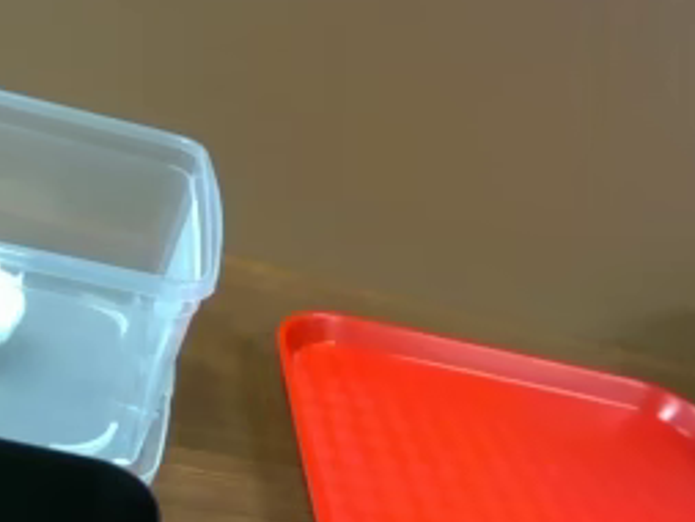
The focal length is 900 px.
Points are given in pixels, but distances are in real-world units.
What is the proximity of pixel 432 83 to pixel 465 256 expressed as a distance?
130mm

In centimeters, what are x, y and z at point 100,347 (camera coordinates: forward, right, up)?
(33.8, -9.7, -3.4)

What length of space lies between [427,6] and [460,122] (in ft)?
0.260

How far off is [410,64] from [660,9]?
16.0 cm

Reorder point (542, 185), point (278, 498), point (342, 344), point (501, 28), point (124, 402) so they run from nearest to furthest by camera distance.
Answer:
1. point (124, 402)
2. point (278, 498)
3. point (342, 344)
4. point (501, 28)
5. point (542, 185)

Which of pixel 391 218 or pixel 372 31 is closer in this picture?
pixel 372 31

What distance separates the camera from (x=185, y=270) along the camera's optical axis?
0.402m

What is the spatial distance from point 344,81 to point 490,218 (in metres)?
0.146

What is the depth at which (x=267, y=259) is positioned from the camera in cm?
63.9

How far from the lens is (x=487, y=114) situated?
624 millimetres

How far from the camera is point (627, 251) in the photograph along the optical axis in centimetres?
68.8

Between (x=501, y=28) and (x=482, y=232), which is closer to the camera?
(x=501, y=28)

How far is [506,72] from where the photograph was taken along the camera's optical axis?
2.016 feet

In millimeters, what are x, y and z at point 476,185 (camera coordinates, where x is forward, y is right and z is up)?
(644, 86, 51)

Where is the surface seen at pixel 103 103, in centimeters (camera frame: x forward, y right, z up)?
(57.2, -15.9, 10.2)

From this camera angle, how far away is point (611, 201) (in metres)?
0.668

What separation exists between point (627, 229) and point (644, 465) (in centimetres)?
19.9

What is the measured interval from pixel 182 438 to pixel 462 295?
12.42 inches

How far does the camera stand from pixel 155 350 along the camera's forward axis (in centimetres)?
34.5

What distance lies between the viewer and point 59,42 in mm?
552

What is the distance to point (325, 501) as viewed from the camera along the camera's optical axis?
15.77 inches

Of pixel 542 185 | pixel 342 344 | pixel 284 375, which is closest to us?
pixel 284 375
